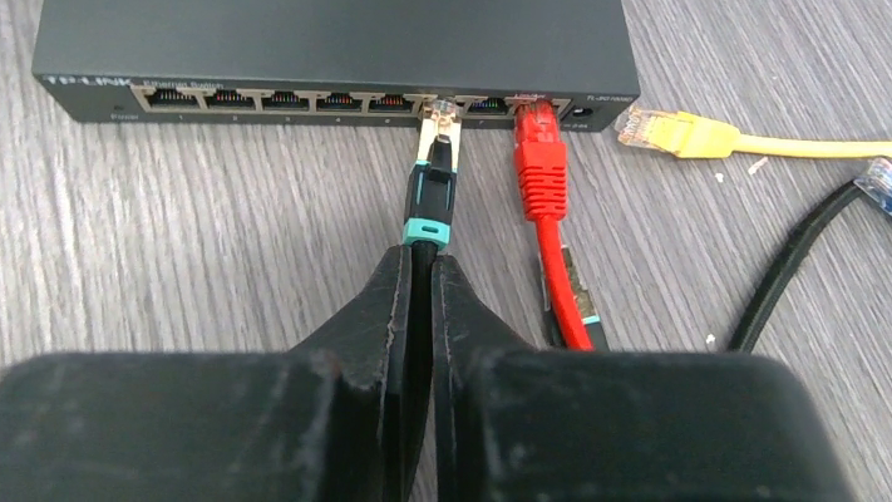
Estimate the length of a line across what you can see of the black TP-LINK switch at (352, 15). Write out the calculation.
Actual size ≈ 15.6 cm
Opposite edges: (42, 15), (622, 15)
Size in pixels = 622 - 42 = 580 px
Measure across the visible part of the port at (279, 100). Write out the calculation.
Actual size ≈ 1.3 cm
Opposite edges: (262, 100), (309, 102)
Size in pixels = sqrt((309 - 262)^2 + (102 - 100)^2) = 47 px
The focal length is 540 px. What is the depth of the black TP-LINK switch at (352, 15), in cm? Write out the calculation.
Distance = focal length * actual size / size in pixels = 540 * 15.6 / 580 = 14.5 cm
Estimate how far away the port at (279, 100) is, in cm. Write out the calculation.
Distance = focal length * actual size / size in pixels = 540 * 1.3 / 47 = 14.9 cm
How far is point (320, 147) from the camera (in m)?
0.160
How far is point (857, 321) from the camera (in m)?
0.178
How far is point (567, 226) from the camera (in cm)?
16.8
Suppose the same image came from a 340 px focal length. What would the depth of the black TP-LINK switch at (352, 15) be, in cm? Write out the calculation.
Distance = focal length * actual size / size in pixels = 340 * 15.6 / 580 = 9.1 cm
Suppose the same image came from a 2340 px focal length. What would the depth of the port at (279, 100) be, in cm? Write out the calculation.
Distance = focal length * actual size / size in pixels = 2340 * 1.3 / 47 = 64.7 cm
